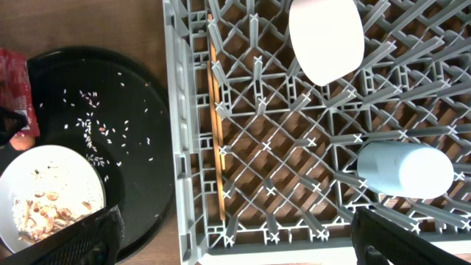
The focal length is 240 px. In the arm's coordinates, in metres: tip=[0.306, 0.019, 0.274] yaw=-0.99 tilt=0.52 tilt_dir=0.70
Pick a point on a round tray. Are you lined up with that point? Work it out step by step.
Round tray: at (71, 70)
Where the gripper would land: (246, 169)
Gap right in the image: about -0.301 m
Gap up in the image: about 0.165 m
Image right, in the arm's axes = (cos(yaw), sin(yaw)) = (cos(-0.99), sin(-0.99)) = (0.549, -0.836)
Image up, in the arm's axes = (-sin(yaw), cos(yaw)) = (0.836, 0.549)
Move = gap right * image right + gap up * image up = -0.301 * (0.549, -0.836) + 0.165 * (0.836, 0.549) = (-0.027, 0.342) m
Goal = tip + move = (0.306, 0.019) + (-0.027, 0.342) = (0.279, 0.361) m
Distance to move = sqrt((-0.027)^2 + 0.342^2) = 0.343 m
Lined up (within 0.02 m)? 0.343 >= 0.02, so no
